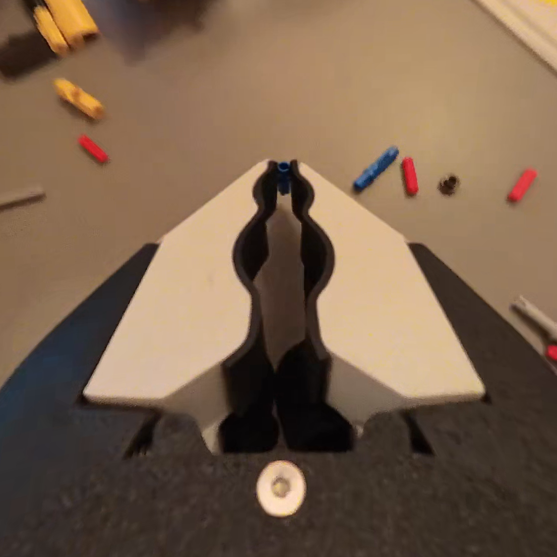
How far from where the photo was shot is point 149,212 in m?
0.169

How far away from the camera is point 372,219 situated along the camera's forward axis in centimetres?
10.2

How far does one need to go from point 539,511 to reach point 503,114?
0.165 metres

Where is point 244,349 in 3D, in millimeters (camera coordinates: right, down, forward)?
(-6, 11, 74)

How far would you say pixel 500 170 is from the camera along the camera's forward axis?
0.532 ft

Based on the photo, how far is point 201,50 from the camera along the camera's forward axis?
0.179 metres

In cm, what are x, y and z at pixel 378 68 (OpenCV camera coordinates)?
(4.6, -9.8, 17.2)

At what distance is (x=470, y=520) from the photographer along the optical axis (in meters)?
0.052

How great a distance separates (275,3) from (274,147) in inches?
3.12

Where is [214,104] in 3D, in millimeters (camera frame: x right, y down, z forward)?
(-29, -81, 174)

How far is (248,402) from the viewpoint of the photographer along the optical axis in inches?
6.16

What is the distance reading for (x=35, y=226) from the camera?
17.1 cm

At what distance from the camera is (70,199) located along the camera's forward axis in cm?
17.2

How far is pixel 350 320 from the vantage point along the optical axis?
0.079 meters

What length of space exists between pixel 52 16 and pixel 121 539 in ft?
0.733
